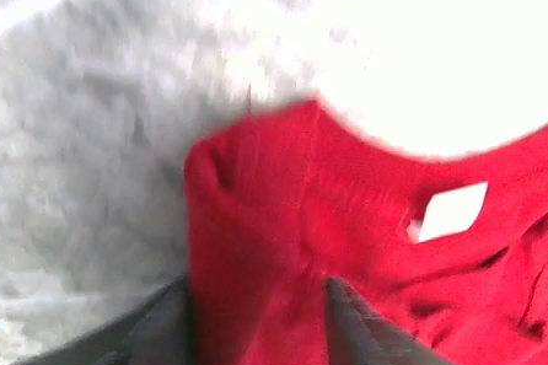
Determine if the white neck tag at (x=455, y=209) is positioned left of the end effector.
no
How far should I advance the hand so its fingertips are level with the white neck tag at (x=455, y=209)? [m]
about 0.04 m
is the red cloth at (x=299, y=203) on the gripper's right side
yes
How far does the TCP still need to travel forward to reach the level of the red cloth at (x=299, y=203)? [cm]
about 2 cm
